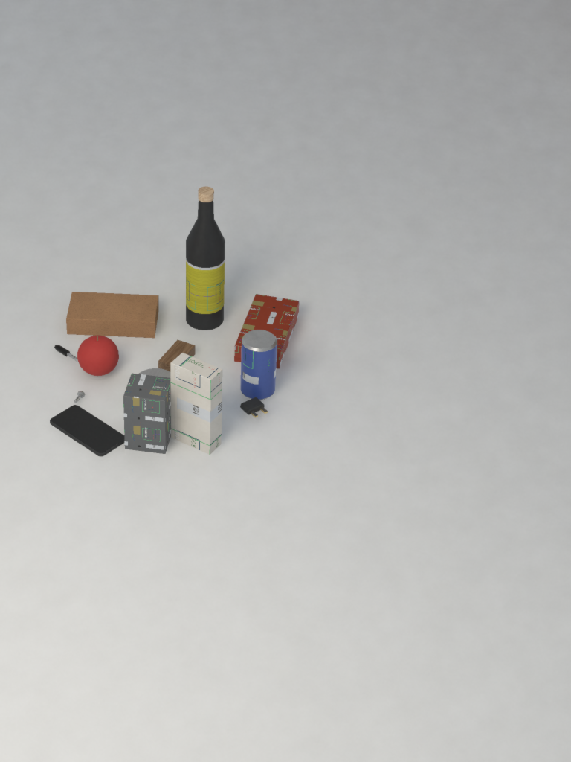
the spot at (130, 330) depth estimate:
3.21 meters
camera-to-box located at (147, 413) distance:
2.89 meters
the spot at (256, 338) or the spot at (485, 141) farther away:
the spot at (485, 141)
